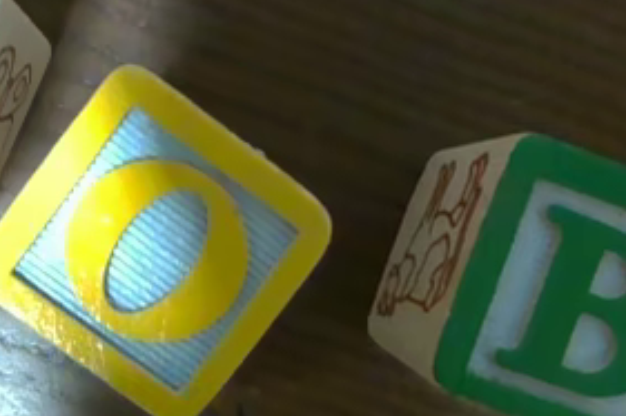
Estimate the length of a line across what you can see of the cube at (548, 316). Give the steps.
True span ~ 3.0 cm
Edge pixels: (512, 412), (608, 161)
Span in pixels = sqrt((608 - 512)**2 + (412 - 161)**2) = 269 px
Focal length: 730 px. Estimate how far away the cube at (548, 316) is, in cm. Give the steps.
Depth = focal length * true span / span in pixels = 730 * 3.0 / 269 = 8.1 cm
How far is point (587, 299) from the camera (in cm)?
7.9
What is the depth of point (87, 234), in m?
0.08
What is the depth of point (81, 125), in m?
0.08
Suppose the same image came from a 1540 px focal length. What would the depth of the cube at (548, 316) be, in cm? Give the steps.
Depth = focal length * true span / span in pixels = 1540 * 3.0 / 269 = 17.2 cm
